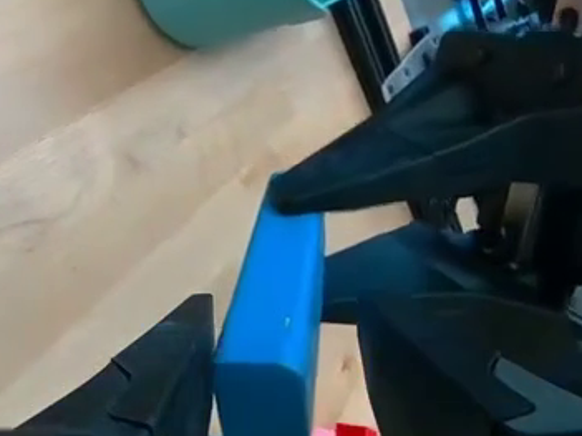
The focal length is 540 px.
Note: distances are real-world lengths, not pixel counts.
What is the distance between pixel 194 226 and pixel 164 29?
13.5 cm

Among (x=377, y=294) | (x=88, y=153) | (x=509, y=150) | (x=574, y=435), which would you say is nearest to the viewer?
(x=574, y=435)

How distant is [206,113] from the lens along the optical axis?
15.39 inches

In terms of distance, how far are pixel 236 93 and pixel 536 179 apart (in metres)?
0.32

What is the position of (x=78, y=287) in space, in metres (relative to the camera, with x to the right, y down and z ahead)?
(-0.120, 0.039, 0.291)

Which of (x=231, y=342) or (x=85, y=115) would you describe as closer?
(x=231, y=342)

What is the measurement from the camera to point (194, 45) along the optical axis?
37.2cm

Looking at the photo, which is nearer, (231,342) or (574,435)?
(574,435)

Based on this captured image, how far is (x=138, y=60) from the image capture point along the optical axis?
346 mm

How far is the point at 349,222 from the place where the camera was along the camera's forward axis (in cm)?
52.7

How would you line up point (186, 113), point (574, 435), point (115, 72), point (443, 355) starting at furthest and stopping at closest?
1. point (186, 113)
2. point (115, 72)
3. point (443, 355)
4. point (574, 435)

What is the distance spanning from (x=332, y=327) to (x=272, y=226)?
1.244ft

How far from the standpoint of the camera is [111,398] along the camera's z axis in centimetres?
6.2

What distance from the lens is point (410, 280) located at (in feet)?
0.50

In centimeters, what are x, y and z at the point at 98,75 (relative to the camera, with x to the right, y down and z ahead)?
(-11.8, -8.7, 31.8)

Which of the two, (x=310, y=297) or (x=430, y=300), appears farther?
(x=430, y=300)

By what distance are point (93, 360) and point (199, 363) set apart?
239 millimetres

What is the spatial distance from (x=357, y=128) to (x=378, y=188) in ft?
0.07

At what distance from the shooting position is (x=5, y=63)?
0.27 metres

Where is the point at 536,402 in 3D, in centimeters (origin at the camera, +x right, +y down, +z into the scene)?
(2.8, 2.2, 6.6)

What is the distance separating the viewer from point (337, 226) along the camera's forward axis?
1.673 ft

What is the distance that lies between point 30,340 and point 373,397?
8.95 inches

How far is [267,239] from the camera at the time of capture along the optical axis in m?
0.12
